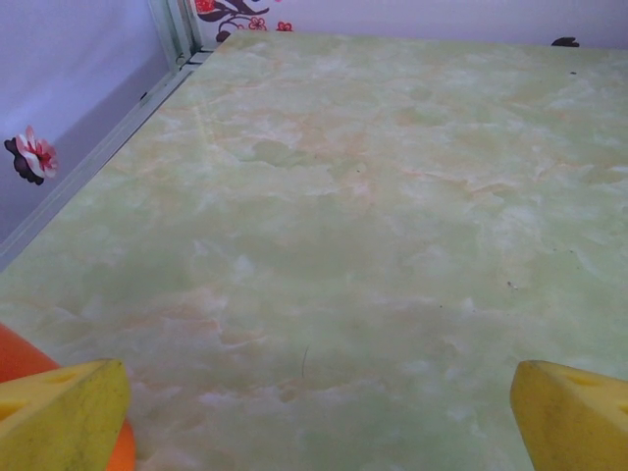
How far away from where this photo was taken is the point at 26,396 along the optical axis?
0.236 ft

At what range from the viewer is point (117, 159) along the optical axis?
0.28 metres

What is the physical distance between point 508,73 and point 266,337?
313 mm

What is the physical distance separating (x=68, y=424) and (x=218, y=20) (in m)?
0.47

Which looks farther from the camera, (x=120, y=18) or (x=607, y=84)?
(x=120, y=18)

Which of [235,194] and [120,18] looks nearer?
[235,194]

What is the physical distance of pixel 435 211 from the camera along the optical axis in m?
0.23

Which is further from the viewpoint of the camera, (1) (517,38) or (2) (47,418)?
(1) (517,38)

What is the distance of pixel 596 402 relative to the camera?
6.9 cm

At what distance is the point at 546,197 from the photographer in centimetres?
23.1

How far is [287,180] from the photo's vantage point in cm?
25.3

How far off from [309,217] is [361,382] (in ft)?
0.33

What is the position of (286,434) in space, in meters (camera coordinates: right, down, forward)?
(-0.011, 0.078, 0.151)

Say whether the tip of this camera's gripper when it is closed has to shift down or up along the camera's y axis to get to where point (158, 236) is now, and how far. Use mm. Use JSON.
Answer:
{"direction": "up", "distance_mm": 29}

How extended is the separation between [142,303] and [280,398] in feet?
0.29

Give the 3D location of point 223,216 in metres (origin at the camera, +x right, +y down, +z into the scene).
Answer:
(-0.055, -0.011, 0.234)

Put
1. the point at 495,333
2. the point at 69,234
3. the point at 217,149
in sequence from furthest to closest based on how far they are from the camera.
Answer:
the point at 217,149 > the point at 69,234 > the point at 495,333

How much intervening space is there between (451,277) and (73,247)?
213 mm

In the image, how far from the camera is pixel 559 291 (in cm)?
18.7

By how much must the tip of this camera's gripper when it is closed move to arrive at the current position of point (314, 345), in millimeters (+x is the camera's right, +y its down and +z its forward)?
(-1, 21, 80)

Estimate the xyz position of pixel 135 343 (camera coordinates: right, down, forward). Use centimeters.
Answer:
(-8.4, 5.1, 18.0)

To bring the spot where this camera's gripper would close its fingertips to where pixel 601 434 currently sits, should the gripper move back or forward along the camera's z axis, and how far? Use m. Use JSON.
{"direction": "back", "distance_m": 0.029}

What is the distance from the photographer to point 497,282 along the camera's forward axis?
193mm

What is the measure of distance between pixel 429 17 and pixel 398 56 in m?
0.06

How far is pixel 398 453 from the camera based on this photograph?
14.4cm

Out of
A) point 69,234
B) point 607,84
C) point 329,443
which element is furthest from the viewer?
point 607,84

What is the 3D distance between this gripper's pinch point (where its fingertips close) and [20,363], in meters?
0.08
